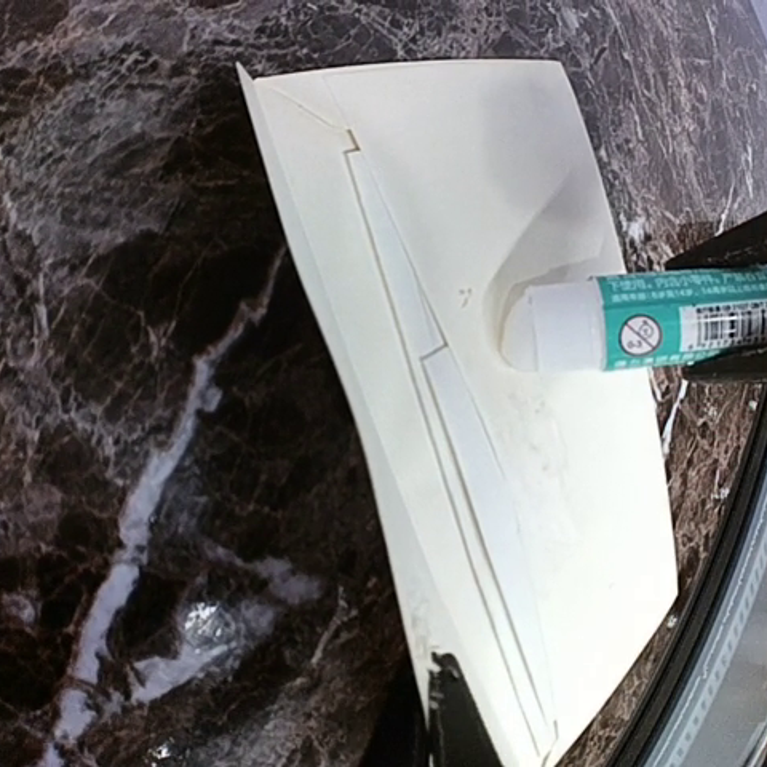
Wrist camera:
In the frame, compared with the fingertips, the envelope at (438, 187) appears higher.
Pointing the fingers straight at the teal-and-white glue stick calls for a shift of 2.0 inches right and 2.1 inches up.
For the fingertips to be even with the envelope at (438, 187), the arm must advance 2.6 inches.
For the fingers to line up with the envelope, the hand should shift 0.1 inches right.
